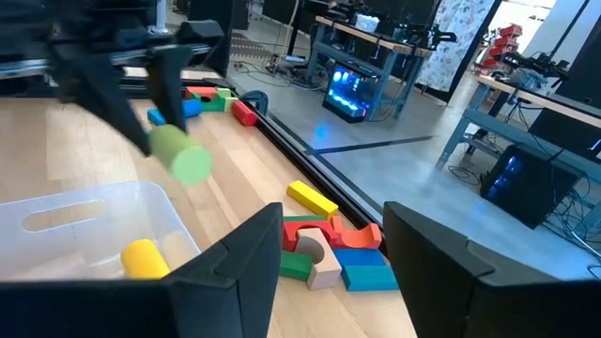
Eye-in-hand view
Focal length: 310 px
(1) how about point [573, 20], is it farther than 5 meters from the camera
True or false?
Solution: false
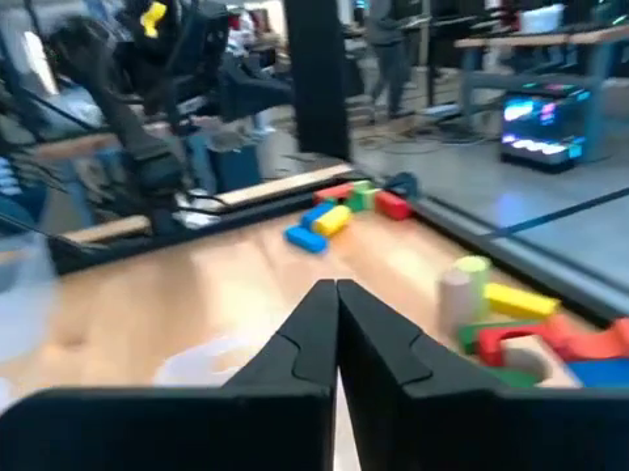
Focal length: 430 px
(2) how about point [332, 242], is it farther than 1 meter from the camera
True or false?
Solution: false
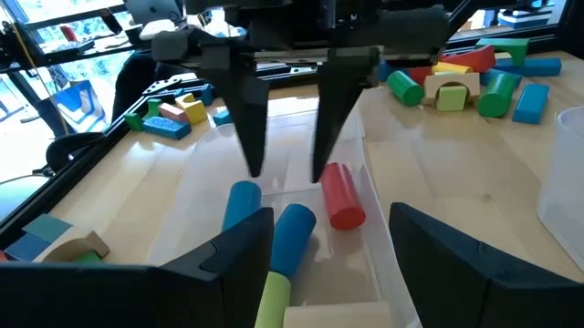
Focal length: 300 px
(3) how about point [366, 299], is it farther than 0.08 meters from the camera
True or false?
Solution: true
